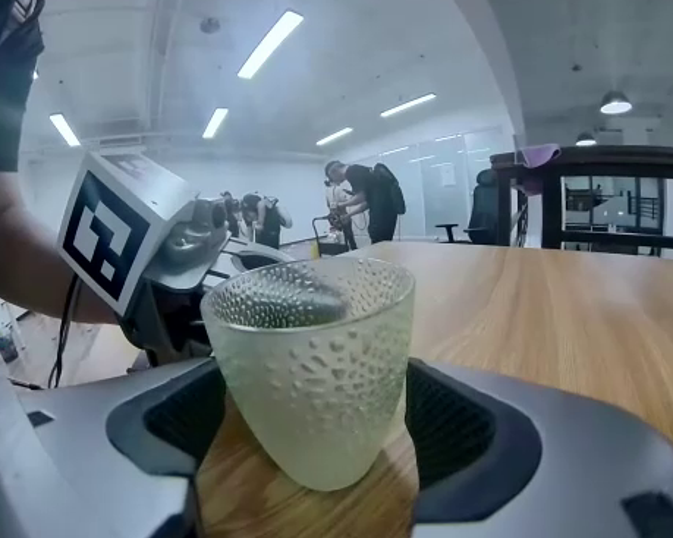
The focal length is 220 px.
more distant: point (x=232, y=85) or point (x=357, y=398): Point (x=232, y=85)
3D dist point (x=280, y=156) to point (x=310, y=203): 1.55 m
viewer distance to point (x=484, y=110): 3.51 m
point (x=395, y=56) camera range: 2.77 m
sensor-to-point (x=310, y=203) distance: 6.09 m
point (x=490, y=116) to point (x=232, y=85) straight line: 5.06 m
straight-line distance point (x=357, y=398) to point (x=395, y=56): 4.62 m
